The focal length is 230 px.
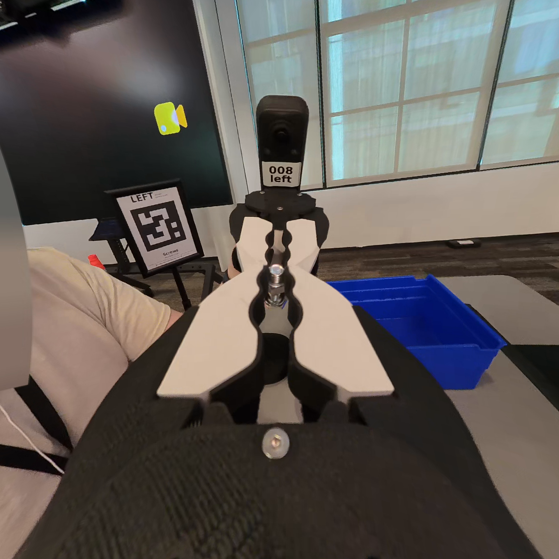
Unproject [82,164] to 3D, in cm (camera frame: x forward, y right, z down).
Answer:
(143.3, -120.2, -70.0)

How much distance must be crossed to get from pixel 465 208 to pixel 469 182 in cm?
25.7

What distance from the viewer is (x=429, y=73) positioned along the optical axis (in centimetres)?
214.7

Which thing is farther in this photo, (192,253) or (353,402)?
(192,253)

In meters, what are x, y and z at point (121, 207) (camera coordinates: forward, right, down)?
(0.773, -0.519, -0.237)

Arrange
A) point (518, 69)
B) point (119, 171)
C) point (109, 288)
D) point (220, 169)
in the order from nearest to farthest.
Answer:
point (109, 288), point (220, 169), point (119, 171), point (518, 69)

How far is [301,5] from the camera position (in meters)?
2.075

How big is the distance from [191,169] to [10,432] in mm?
1389

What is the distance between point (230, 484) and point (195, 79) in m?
1.551

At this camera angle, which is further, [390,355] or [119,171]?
[119,171]

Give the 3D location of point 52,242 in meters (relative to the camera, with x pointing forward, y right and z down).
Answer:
(2.922, -2.828, -0.455)

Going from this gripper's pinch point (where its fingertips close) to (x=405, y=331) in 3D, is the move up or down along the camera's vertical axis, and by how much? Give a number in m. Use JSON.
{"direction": "down", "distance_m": 0.115}

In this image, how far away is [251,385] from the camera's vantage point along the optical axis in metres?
0.072

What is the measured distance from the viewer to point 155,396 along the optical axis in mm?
63

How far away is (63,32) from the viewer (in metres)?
1.130

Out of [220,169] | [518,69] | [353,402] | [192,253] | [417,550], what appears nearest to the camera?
[417,550]

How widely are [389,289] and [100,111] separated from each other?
5.605ft

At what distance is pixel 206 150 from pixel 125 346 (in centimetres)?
123.4

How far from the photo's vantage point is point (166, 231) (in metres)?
0.882

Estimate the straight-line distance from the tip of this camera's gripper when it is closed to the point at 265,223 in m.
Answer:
0.079

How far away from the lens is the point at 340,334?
0.083m

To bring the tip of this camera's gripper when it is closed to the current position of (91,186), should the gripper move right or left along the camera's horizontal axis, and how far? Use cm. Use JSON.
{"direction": "left", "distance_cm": 119.4}

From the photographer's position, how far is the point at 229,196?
138.1 cm

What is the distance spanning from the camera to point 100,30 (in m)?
1.106

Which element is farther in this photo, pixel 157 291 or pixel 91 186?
pixel 157 291

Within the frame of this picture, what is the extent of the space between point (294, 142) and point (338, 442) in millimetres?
228

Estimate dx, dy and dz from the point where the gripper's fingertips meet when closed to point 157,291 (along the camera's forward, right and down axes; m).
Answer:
(2.411, -1.333, 0.138)
